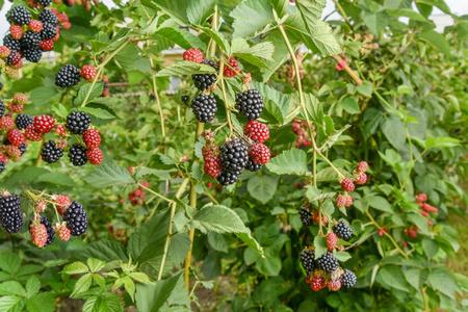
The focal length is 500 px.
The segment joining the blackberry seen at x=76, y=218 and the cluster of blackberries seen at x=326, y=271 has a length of 23.1 centimetres.
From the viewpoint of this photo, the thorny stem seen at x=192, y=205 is 47.9 centimetres away.
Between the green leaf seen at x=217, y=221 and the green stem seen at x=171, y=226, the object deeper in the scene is the green stem.
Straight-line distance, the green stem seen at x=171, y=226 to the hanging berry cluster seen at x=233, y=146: 13.9 centimetres.
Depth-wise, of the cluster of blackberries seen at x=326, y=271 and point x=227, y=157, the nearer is point x=227, y=157.
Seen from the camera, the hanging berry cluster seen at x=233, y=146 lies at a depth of 36.5 centimetres.
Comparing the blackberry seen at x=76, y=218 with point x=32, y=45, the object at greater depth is point x=32, y=45.
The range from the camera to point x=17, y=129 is 44.1 centimetres.
